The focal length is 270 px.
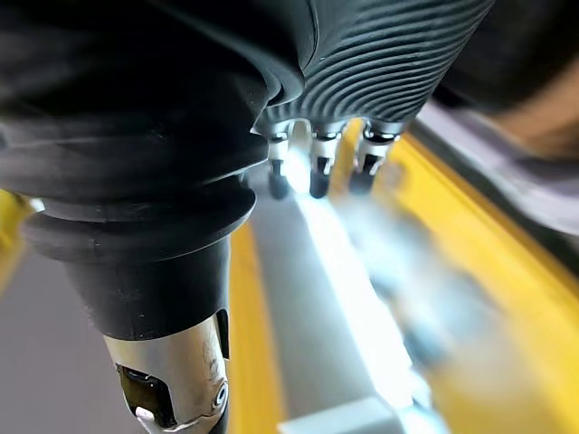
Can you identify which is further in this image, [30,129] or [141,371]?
[141,371]

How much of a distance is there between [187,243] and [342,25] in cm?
6.6

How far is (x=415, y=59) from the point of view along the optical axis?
0.085 meters

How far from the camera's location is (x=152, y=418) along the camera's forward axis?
81 mm

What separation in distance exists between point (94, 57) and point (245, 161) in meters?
0.033

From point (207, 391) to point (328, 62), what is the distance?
109 mm

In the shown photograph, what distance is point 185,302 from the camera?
7.3 centimetres

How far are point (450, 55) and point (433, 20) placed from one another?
0.018m

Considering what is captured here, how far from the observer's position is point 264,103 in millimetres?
70

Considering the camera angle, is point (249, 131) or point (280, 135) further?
point (280, 135)

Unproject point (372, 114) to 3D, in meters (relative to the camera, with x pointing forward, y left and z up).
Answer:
(0.119, -0.040, 0.050)

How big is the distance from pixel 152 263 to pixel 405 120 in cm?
12.1

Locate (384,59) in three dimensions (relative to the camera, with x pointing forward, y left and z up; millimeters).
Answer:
(84, -31, 52)

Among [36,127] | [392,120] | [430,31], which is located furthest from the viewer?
[392,120]

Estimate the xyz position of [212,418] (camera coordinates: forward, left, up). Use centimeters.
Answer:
(9.0, 2.3, -6.3)

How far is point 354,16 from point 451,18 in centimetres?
2.9

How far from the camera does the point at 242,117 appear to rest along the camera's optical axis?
0.208 ft

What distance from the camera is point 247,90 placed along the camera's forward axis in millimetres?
61

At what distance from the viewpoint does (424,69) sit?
0.089 m

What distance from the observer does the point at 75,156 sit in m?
0.051

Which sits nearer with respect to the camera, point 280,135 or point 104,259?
point 104,259

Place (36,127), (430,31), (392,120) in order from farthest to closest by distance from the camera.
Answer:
(392,120) → (430,31) → (36,127)

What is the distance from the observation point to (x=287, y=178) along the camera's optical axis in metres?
0.183
